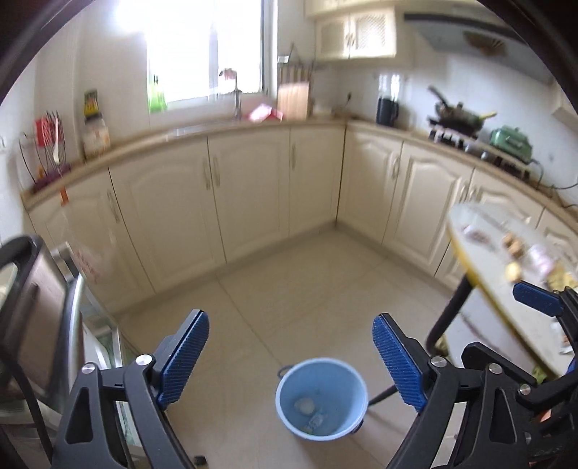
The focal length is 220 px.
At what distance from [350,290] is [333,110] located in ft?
4.832

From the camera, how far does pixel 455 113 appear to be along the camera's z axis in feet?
2.903

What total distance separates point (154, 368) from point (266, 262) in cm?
146.2

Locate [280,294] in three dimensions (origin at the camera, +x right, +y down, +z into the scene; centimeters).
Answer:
(-7.3, 21.2, 130.5)

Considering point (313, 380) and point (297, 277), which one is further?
point (297, 277)

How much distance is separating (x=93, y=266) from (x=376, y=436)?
4.688 ft

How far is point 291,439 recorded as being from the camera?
70.3cm

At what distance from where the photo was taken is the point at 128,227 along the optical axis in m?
0.846

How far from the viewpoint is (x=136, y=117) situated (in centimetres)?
101.5

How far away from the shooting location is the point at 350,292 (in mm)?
1321

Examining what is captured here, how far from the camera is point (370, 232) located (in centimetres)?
166.5

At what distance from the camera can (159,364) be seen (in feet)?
0.225

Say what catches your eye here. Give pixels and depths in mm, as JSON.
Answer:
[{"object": "light blue bin", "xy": [322, 399], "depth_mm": 792}]

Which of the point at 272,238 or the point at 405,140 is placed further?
the point at 272,238

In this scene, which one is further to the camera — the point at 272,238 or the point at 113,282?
the point at 272,238

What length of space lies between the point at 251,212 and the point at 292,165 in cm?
35.1

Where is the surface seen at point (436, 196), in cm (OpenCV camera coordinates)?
(81.1, -34.4, 111.1)

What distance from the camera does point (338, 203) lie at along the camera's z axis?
1688 mm
